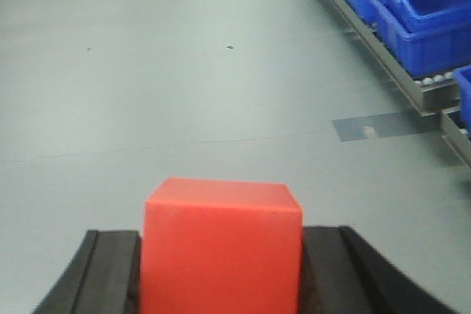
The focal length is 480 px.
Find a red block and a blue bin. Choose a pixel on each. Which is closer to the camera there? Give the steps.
Red block: at (221, 246), depth ≈ 11.4 cm
Blue bin: at (430, 52), depth ≈ 144.1 cm
Compare the depths: 11.4 < 144.1
Answer: red block
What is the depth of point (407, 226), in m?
1.304
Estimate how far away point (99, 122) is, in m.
1.859
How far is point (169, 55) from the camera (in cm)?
222.2
